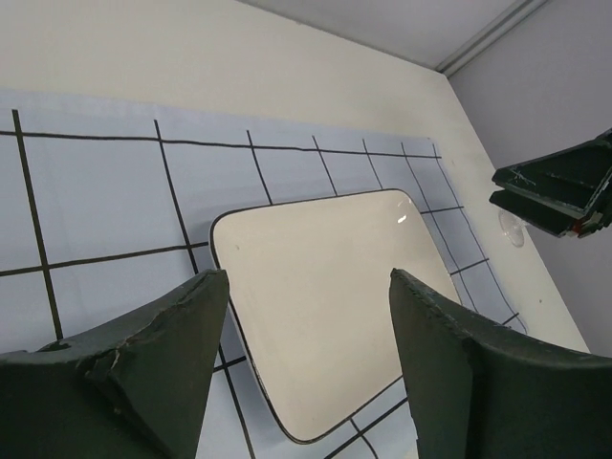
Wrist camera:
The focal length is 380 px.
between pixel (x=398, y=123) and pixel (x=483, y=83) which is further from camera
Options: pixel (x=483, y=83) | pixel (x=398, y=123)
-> pixel (x=483, y=83)
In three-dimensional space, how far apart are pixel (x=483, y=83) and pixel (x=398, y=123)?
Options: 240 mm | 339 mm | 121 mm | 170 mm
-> 339 mm
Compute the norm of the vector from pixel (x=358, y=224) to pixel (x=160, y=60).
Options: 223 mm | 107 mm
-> 223 mm
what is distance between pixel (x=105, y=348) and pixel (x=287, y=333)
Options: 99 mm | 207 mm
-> 207 mm
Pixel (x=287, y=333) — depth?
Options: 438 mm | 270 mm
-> 270 mm
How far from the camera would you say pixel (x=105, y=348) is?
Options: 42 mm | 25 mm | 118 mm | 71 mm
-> 71 mm
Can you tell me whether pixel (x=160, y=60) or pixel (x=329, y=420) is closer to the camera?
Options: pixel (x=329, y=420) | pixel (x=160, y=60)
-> pixel (x=329, y=420)
